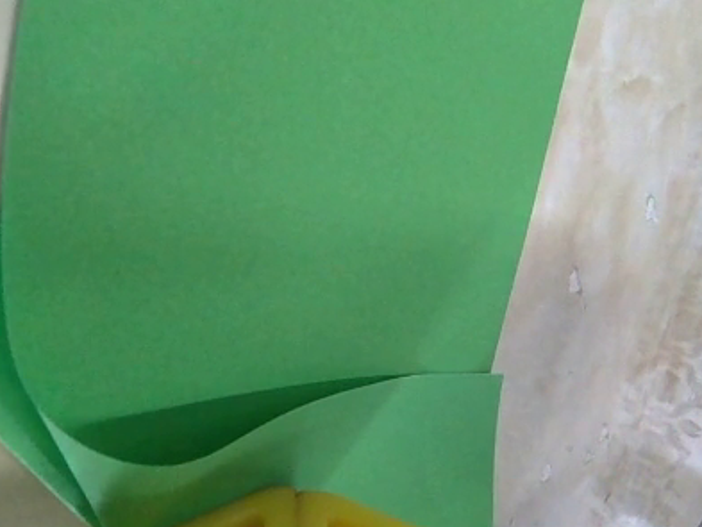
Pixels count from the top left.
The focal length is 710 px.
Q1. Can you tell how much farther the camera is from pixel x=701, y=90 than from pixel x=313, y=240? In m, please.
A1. approx. 0.130 m

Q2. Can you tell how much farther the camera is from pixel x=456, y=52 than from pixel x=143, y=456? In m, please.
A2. approx. 0.029 m

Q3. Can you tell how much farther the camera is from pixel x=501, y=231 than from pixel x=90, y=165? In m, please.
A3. approx. 0.067 m

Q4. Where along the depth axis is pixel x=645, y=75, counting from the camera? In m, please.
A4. approx. 0.171 m

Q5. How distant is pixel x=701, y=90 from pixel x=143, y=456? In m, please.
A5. approx. 0.203 m

